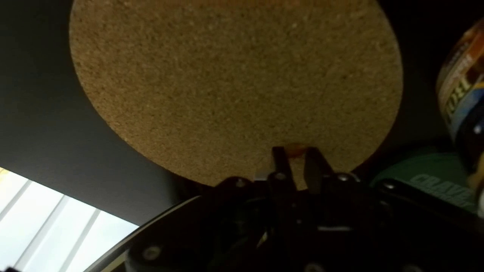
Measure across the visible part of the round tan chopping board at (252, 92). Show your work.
Actual size ≈ 17.5 cm
Opposite edges: (85, 92), (401, 92)
Size in pixels = 401 - 85 = 316 px
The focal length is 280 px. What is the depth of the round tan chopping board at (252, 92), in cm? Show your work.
Distance from the camera = focal length * actual size / size in pixels = 280 * 17.5 / 316 = 15.5 cm
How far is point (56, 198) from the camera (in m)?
0.955
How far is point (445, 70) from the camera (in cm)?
11.8
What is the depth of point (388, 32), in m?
0.110
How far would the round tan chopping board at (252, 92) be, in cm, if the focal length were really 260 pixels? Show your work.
Distance from the camera = focal length * actual size / size in pixels = 260 * 17.5 / 316 = 14.4 cm
